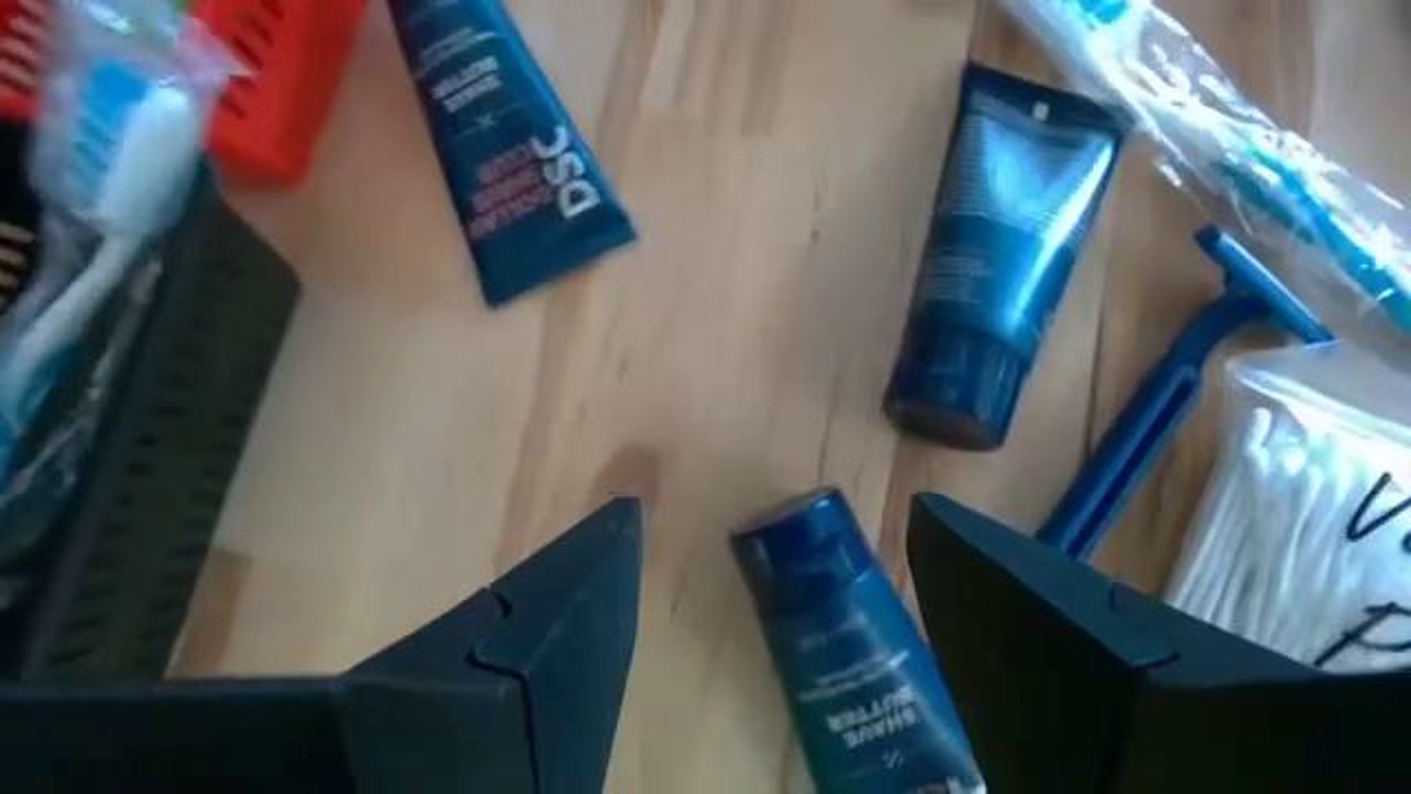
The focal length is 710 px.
> To get the dark navy tube at pixel (1037,135) onto the black basket at pixel (100,581), is the required image direction down or up?
Down.
> If the dark blue tube at pixel (860,676) were slid to the dark navy tube at pixel (1037,135), which way would it move in the image, down or up?
Up.
> The black basket at pixel (100,581) doesn't move. Which way, right or left, does the dark navy tube at pixel (1037,135) need to travel in the image to reach it?
Left.
> Horizontally, relative to the dark blue tube at pixel (860,676), is the black basket at pixel (100,581) left or right in the picture?
Left.
